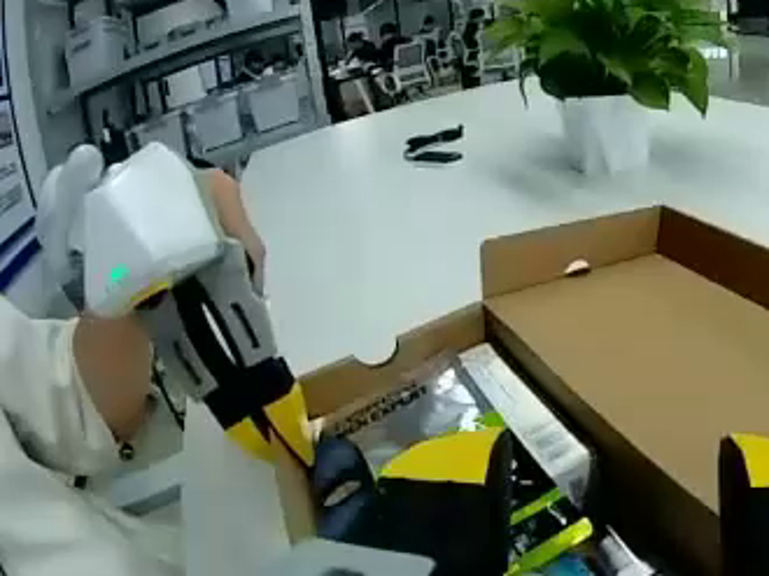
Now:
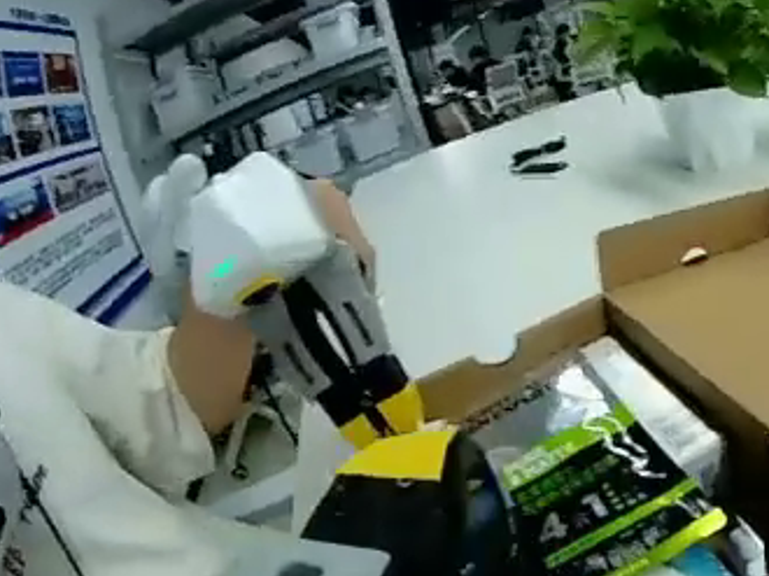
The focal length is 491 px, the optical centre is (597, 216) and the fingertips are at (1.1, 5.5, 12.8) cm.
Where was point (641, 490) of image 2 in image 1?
[514, 497]
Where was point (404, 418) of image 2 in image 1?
[288, 419]
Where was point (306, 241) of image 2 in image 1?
[197, 245]
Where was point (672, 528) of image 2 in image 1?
[541, 535]
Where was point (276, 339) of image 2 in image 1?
[165, 336]
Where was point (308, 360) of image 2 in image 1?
[196, 359]
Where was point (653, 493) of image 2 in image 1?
[524, 500]
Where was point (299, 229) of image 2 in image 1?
[191, 233]
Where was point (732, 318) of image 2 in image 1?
[609, 332]
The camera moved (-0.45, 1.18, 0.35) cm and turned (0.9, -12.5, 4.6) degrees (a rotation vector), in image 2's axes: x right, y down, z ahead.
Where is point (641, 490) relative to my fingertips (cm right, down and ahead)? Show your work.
Match in image 1: (514, 497)
Lens distortion: too large to triangulate
Depth by eye ≈ 18.6 cm
Right of the camera ≈ 1.9 cm
Down from the camera ≈ 11.7 cm
Offset = (right, down, depth) - fingertips = (1.9, 11.7, 18.6) - (1.1, 5.5, 12.8) = (0.8, 6.2, 5.8) cm
Would the fingertips close on that exact spot? no
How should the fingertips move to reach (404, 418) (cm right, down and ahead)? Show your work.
Match in image 1: (288, 419)
Lens distortion: too large to triangulate
Depth by eye ≈ 23.8 cm
Right of the camera ≈ -10.6 cm
Down from the camera ≈ 11.1 cm
Offset = (right, down, depth) - fingertips = (-10.6, 11.1, 23.8) - (1.1, 5.5, 12.8) = (-11.7, 5.6, 11.0) cm
Would the fingertips close on that exact spot? no
